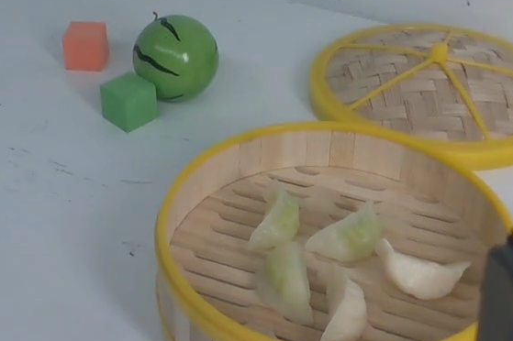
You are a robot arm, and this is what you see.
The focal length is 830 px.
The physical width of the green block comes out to 2.1 inches.
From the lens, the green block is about 27.8 inches away.
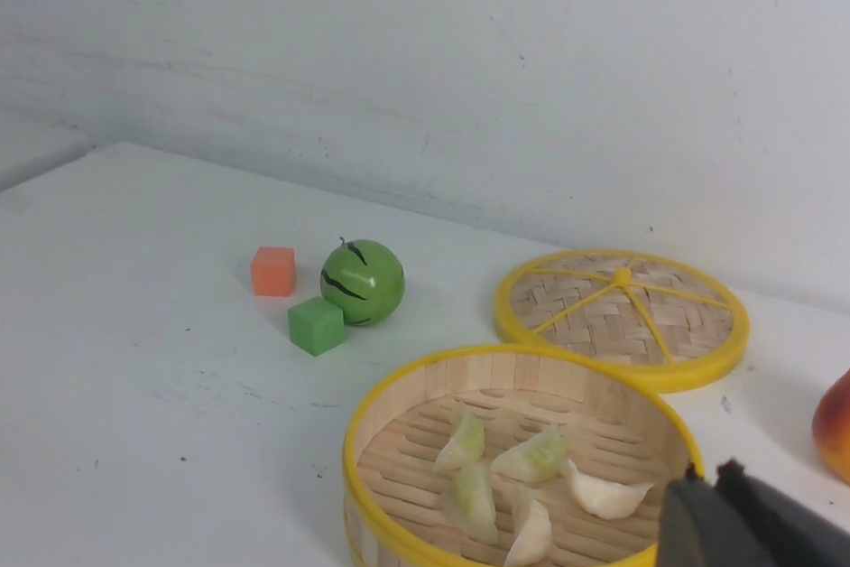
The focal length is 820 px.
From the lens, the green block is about 27.7 inches away.
